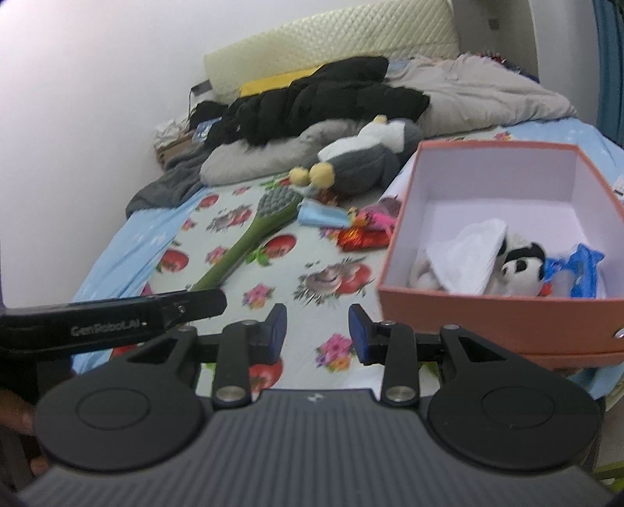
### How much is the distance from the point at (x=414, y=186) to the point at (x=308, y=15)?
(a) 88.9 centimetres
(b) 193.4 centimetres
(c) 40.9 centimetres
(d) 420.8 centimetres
(b)

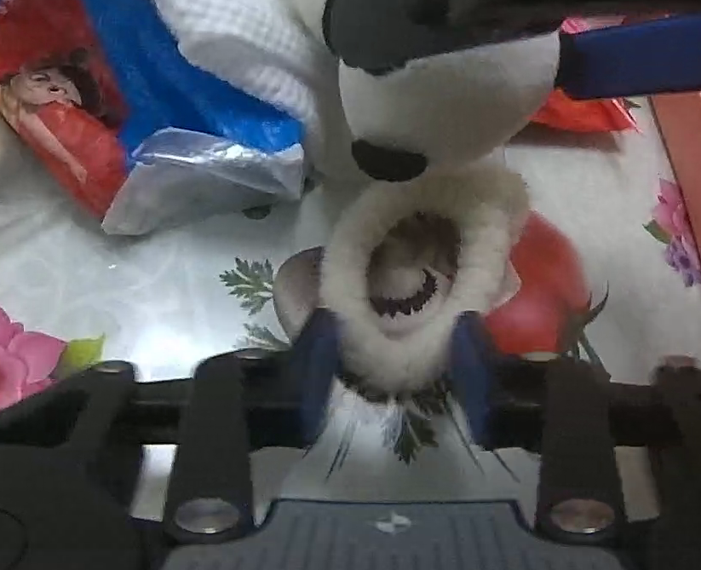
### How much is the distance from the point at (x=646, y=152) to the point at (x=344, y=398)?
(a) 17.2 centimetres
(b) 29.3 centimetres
(a)

